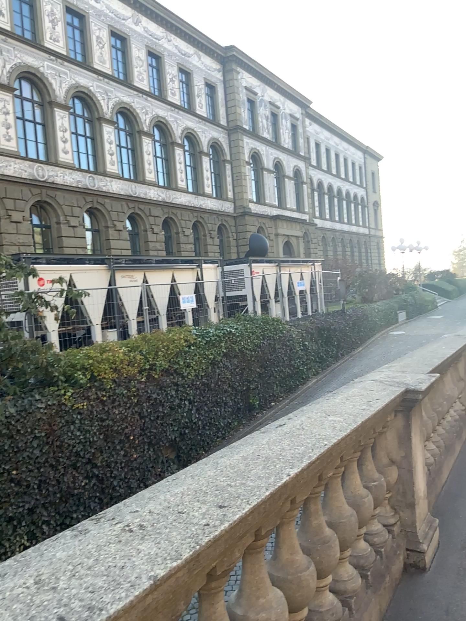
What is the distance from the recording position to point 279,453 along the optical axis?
5.41 ft

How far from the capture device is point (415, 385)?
114 inches

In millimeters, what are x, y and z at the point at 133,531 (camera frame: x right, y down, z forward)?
(-212, 489, 1110)

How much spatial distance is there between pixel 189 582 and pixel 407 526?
2223 mm

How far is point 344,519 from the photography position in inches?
89.1

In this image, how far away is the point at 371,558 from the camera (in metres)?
2.48

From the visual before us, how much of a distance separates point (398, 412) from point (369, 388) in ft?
1.11

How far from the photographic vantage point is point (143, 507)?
1234 millimetres

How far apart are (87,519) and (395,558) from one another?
207cm

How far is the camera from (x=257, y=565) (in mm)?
1612

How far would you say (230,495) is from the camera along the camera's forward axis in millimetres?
1336

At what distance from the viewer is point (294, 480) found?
154 centimetres

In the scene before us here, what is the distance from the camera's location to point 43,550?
102 centimetres

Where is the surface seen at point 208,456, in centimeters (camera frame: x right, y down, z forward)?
(-7, 48, 162)

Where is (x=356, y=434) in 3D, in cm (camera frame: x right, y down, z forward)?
(60, 63, 249)
